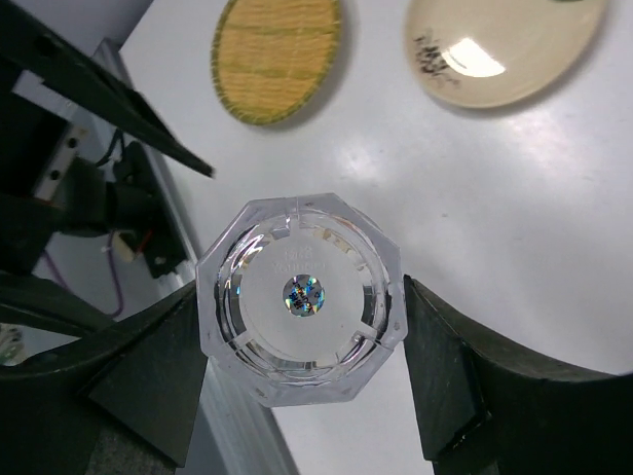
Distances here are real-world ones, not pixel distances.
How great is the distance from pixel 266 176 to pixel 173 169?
6.63 inches

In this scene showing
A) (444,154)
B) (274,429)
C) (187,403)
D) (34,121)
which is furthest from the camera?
(274,429)

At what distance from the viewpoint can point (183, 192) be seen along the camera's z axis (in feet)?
1.79

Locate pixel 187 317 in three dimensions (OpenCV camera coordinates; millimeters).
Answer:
(-37, 23, 115)

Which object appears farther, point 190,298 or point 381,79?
point 381,79

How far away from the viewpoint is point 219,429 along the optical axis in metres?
0.50

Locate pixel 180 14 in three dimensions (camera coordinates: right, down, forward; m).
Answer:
(-0.188, -0.307, 0.553)

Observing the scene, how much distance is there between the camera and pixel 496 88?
1.094 feet

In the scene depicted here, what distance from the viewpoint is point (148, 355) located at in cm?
9.0

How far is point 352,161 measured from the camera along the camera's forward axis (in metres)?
0.41

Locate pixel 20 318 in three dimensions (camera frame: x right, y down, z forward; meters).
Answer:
(-0.129, 0.035, 0.176)

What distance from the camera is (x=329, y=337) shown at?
12.0cm

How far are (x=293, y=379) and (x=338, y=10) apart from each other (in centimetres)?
38.4

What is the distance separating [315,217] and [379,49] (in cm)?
33.0

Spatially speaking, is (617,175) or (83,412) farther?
(617,175)

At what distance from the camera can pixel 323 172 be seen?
0.43 metres

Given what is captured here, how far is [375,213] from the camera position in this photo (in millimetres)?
393

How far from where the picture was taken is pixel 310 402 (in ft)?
0.39

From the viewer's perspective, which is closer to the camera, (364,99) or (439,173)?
(439,173)

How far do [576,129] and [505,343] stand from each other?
290 mm

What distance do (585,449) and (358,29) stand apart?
429 millimetres

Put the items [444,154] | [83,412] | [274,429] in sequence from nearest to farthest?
[83,412] < [444,154] < [274,429]

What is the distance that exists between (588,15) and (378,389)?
358 millimetres
